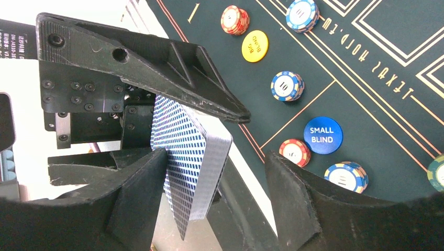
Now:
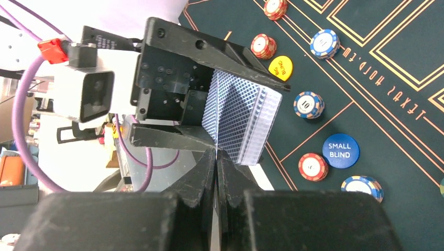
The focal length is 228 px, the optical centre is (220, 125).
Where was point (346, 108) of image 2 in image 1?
[327, 88]
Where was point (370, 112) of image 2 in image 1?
[353, 92]
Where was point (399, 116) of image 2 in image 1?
[385, 95]
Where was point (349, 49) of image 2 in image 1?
[329, 20]
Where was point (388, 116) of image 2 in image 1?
[373, 95]
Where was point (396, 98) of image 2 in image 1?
[381, 75]
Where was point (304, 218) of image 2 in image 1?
on the gripper
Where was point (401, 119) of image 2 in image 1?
[387, 99]
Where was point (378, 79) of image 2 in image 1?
[362, 54]
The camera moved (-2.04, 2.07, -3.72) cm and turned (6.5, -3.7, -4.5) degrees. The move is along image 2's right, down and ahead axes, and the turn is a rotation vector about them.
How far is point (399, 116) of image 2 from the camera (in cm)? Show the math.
Same point in image 1: (385, 95)
Lens distortion: small
Without the rotation = (385, 95) rotated by (-6.5, 3.7, 4.5) degrees = (409, 134)
Shift in y = 134 − 116 = 18 px
Pixels from centre = 134 − 125 = 9 px
Depth = (focal length × move down − pixels from centre × move ahead) / shift = (228 × 2.07 − 9 × (-3.72)) / 18 = (471.96 − (-33.48)) / 18 = 505.44 / 18 = 28.1 cm
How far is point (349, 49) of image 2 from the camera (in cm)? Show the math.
Same point in image 1: (329, 20)
Lens distortion: small
Without the rotation = (329, 20) rotated by (-6.5, 3.7, 4.5) degrees = (349, 56)
Shift in y = 56 − 49 = 7 px, too small to triangulate
Depth by eye ≈ 32.4 cm
